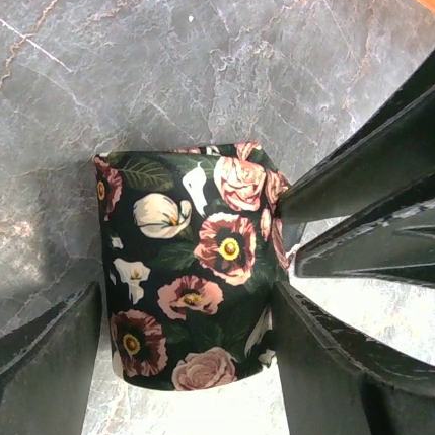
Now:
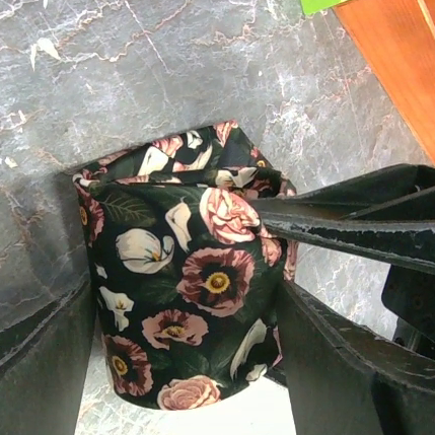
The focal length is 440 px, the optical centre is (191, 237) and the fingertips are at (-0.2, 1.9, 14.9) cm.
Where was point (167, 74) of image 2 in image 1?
[70, 73]
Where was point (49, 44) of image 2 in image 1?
out of view
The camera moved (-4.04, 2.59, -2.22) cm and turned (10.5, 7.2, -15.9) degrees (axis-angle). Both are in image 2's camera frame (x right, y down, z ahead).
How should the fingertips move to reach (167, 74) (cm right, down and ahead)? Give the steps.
Same point in image 1: (70, 73)
Lens distortion: small
Without the rotation = (70, 73) rotated by (-10.5, -7.2, 15.9) degrees = (56, 122)
Shift in x = 56 - 167 = -111 px
Pixels from centre = 56 - 191 = -135 px
Depth = (focal length · move right - pixels from centre · move ahead) / shift = (440 · (-4.04) - (-135) · (-2.22)) / (-111) = (-1777.6 - 299.7) / (-111) = -2077.3 / (-111) = 18.7 cm
Right of the camera = (x - centre x) · depth / focal length = (167 - 191) · 18.7 / 440 = -1.0 cm
Down from the camera = (y - centre y) · depth / focal length = (74 - 237) · 18.7 / 440 = -6.9 cm
Offset = (right, down, depth) - fingertips = (-1.0, -6.9, 18.7) - (-0.2, 1.9, 14.9) = (-0.8, -8.8, 3.8) cm
Between the fingers? no
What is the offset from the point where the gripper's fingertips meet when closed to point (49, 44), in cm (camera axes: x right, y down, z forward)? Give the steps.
Same point in image 1: out of view, so can't triangulate
Estimated depth ≈ 14.8 cm
Right of the camera = (x - centre x) · depth / focal length = (49 - 191) · 14.8 / 440 = -4.8 cm
Down from the camera = (y - centre y) · depth / focal length = (44 - 237) · 14.8 / 440 = -6.5 cm
Offset = (right, down, depth) - fingertips = (-4.8, -6.5, 14.8) - (-0.2, 1.9, 14.9) = (-4.6, -8.4, -0.1) cm
Between the fingers? no
